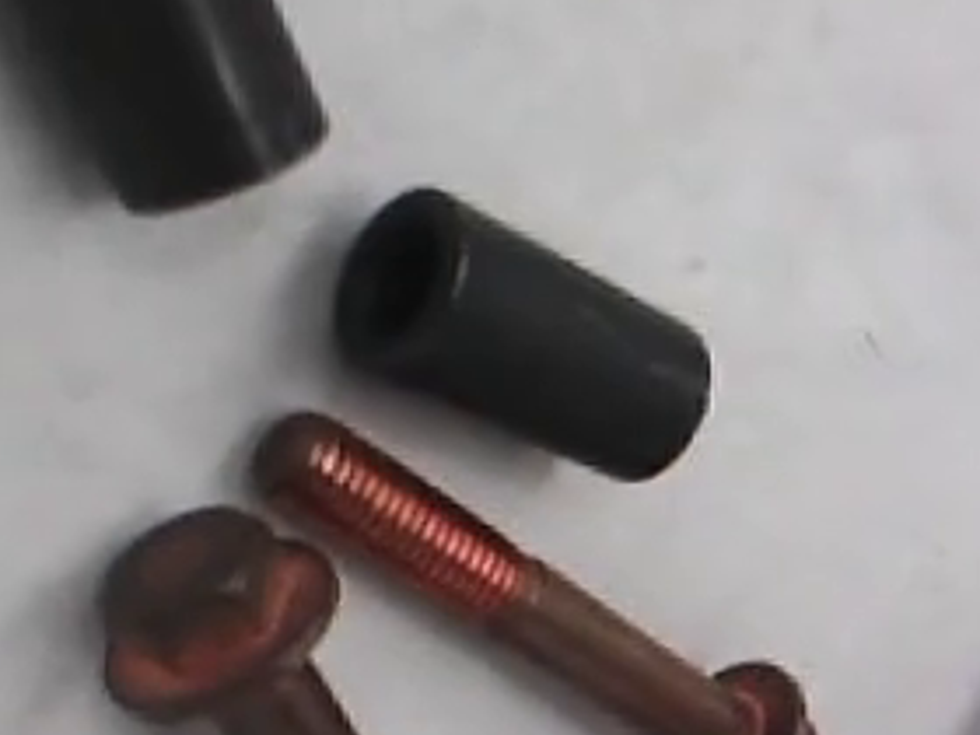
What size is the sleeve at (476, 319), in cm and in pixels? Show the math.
Real span ≈ 3.7 cm
Endpoints: (349, 256), (696, 429)
Apparent span = √((696 - 349)² + (429 - 256)²) = 388 px
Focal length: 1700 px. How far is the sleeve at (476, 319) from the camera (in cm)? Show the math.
Depth = focal length × real span / apparent span = 1700 × 3.7 / 388 = 16.2 cm
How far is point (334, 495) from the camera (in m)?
0.154
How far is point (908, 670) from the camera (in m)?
0.223
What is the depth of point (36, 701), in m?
0.145
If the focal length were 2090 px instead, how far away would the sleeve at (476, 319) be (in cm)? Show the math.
Depth = focal length × real span / apparent span = 2090 × 3.7 / 388 = 19.9 cm
